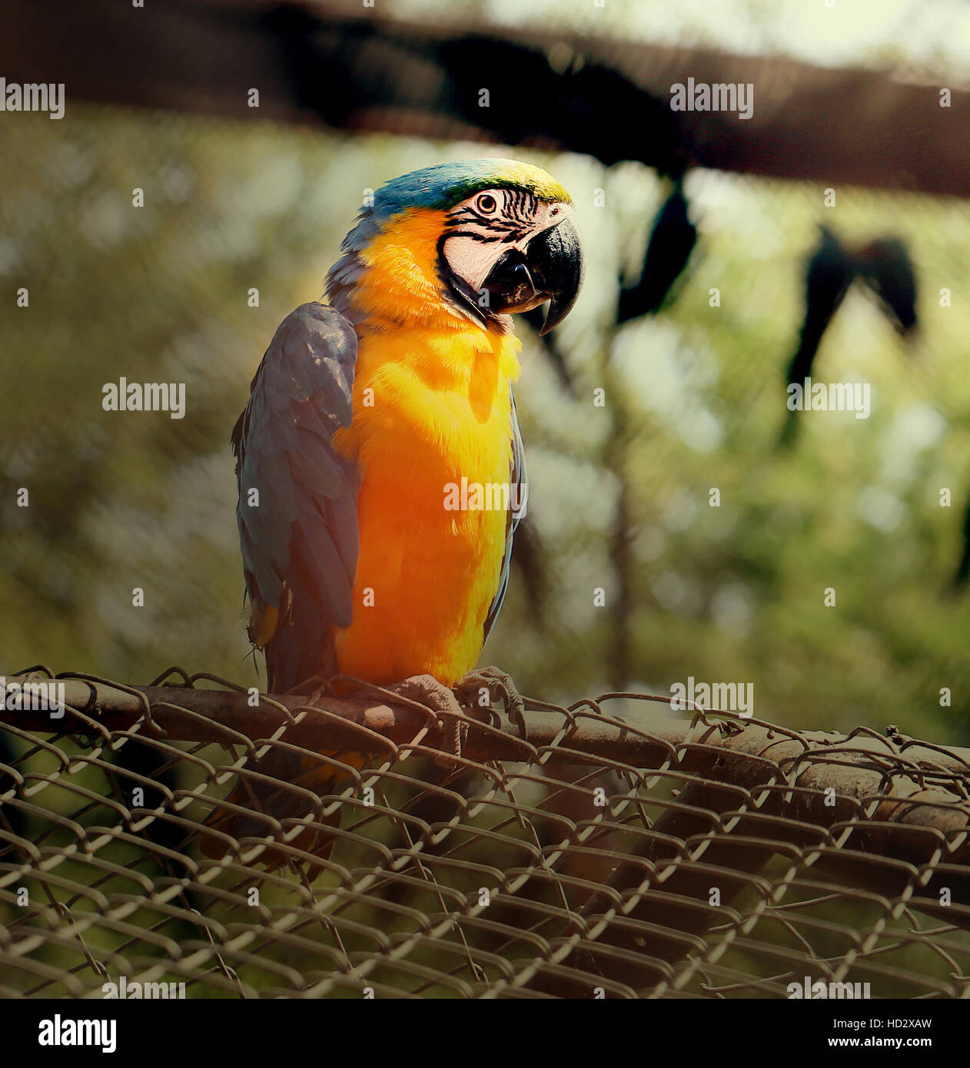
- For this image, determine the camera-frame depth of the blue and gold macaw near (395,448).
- 0.607 m.
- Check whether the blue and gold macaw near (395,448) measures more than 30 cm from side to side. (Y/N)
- N
